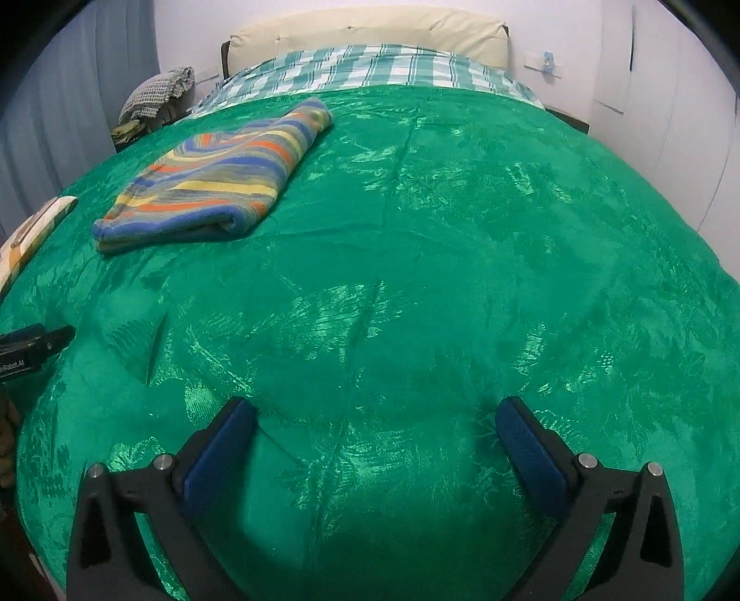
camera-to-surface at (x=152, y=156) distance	37.3 centimeters.
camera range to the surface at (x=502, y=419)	8.7 centimeters.
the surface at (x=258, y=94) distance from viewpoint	90.9 centimeters.
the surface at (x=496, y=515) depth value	7.1 centimeters.
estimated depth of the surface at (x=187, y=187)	17.1 centimeters.
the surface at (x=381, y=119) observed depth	30.2 centimeters.
